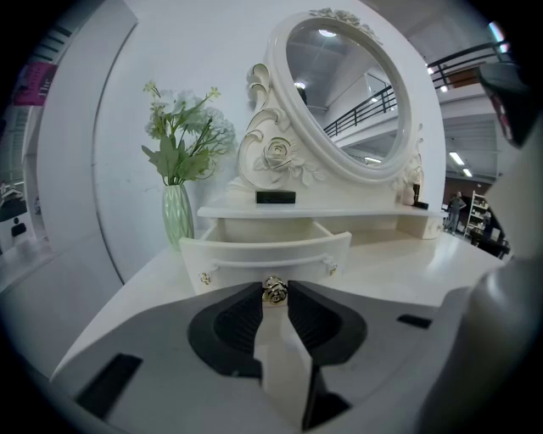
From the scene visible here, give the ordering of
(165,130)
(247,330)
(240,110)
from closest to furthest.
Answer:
(247,330), (165,130), (240,110)

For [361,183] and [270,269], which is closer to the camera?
[270,269]

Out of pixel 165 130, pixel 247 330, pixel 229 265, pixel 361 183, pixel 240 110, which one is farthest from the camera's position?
pixel 361 183

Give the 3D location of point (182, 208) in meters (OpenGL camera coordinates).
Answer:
(-0.154, 0.015, -0.193)

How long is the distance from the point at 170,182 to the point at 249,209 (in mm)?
153

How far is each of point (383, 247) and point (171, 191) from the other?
43.4cm

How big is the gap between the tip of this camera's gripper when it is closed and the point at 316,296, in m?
0.041

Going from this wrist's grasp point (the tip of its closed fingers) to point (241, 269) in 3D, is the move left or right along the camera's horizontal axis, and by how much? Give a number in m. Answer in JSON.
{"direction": "left", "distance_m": 0.035}

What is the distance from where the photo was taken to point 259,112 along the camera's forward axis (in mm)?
224

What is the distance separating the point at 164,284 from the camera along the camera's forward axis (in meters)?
0.135

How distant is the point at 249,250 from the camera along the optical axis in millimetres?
102

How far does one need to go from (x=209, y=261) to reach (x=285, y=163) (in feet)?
0.743

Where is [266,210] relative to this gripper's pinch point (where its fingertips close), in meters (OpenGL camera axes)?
(-0.015, 0.062, -0.050)

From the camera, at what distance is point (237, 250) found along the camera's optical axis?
102 mm

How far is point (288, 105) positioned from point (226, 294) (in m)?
0.335

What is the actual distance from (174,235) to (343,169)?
1.245ft

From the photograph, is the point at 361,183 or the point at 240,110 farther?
the point at 361,183

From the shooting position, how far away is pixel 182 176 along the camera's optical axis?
0.187 m

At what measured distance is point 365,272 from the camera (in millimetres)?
167

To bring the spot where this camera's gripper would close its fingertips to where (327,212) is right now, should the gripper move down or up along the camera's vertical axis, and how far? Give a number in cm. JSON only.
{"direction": "up", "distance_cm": 6.1}

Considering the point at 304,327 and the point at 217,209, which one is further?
the point at 217,209

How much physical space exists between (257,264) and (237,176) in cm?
22.1

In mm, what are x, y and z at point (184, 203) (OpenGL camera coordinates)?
(-153, 24, -196)

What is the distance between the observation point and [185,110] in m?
0.118

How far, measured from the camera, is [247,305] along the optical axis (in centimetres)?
7.4

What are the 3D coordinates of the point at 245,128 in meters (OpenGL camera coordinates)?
(-0.060, 0.198, -0.245)

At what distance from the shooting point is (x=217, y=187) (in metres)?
0.278
